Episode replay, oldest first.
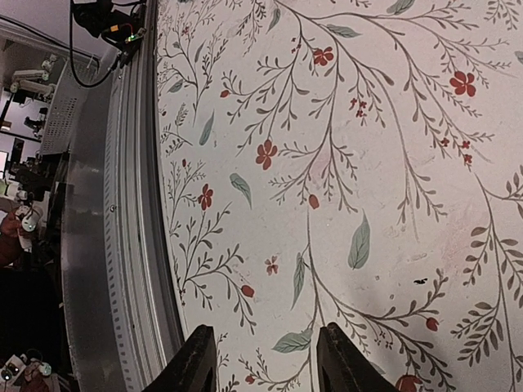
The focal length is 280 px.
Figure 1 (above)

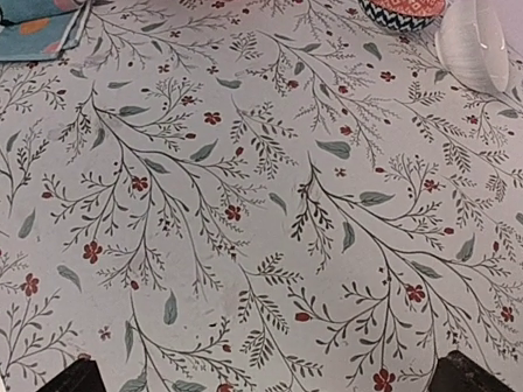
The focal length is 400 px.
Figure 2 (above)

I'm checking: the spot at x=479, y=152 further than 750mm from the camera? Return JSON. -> {"estimate": false}
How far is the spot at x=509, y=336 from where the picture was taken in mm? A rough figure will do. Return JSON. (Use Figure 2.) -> {"estimate_mm": 276}
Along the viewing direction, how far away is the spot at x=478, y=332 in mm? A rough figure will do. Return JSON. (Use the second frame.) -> {"estimate_mm": 279}
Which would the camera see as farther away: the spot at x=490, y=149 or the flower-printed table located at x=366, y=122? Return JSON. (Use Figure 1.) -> {"estimate": "flower-printed table located at x=366, y=122"}
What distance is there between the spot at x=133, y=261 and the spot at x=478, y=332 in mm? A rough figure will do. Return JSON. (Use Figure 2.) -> {"estimate_mm": 286}
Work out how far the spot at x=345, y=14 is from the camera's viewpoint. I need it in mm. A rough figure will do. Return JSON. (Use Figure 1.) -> {"estimate_mm": 152}
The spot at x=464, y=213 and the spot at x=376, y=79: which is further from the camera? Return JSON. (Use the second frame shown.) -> {"estimate": "spot at x=376, y=79"}
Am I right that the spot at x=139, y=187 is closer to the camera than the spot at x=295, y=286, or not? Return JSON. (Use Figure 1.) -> {"estimate": false}
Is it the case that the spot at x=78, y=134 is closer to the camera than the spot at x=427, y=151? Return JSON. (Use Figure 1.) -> {"estimate": false}
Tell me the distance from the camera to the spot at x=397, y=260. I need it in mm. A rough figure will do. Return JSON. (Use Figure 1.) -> {"estimate_mm": 113}
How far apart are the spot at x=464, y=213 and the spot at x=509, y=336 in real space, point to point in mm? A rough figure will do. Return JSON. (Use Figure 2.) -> {"estimate_mm": 119}
